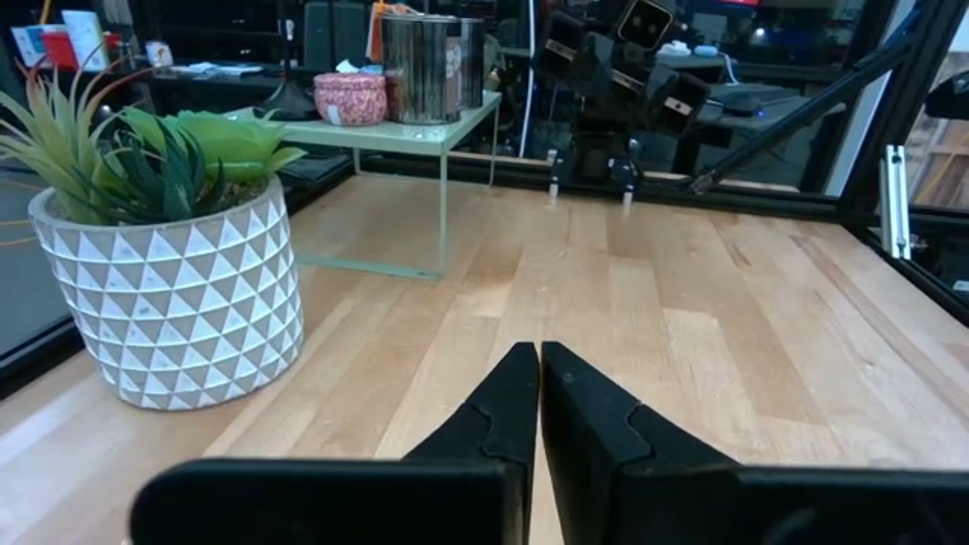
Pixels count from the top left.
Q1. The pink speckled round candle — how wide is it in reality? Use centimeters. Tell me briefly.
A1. Approximately 4.1 centimetres.

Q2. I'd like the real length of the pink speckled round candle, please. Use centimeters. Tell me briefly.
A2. around 6.2 centimetres

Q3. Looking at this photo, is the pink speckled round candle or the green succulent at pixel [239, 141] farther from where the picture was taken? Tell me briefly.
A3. the pink speckled round candle

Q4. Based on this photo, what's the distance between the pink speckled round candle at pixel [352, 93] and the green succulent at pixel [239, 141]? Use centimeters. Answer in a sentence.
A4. I'd say 16.4 centimetres.

